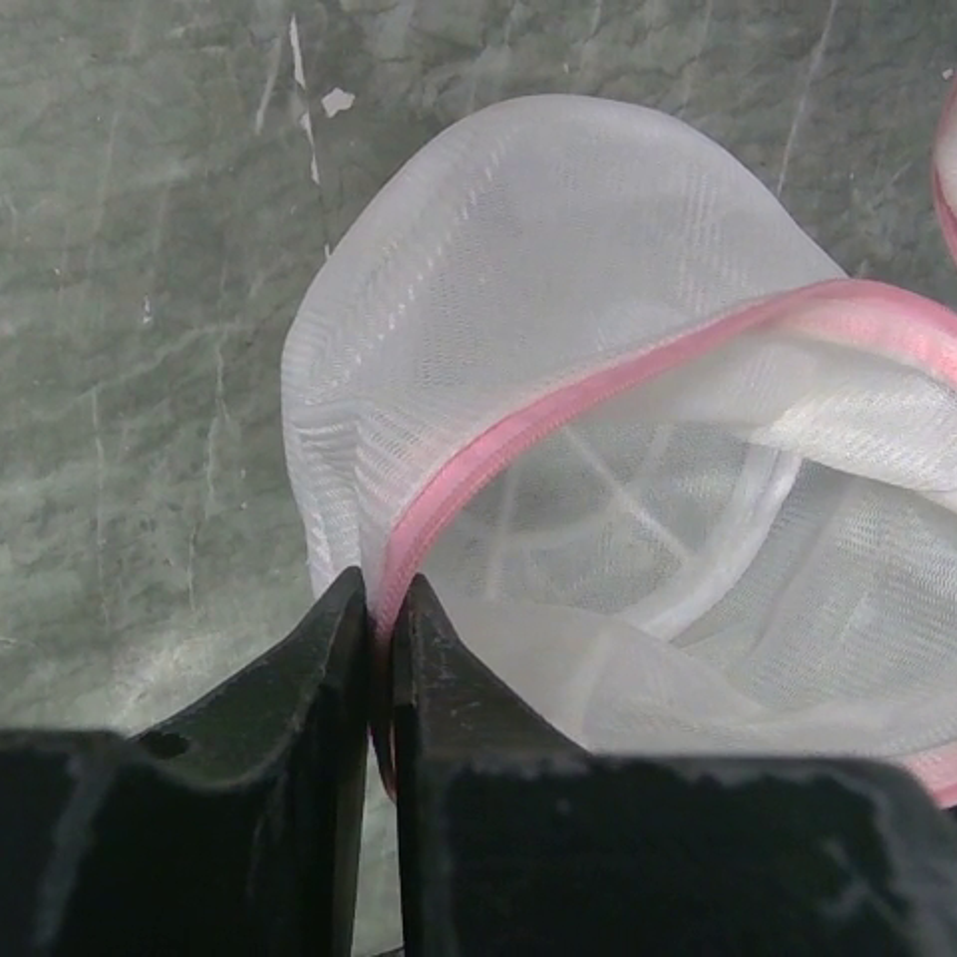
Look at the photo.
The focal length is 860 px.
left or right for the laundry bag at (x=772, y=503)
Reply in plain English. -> Horizontally, the laundry bag at (x=772, y=503) is offset from the gripper to the right.
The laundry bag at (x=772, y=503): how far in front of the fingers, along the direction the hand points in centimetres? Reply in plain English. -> To be level with the laundry bag at (x=772, y=503), the gripper must still advance 6.4 centimetres.
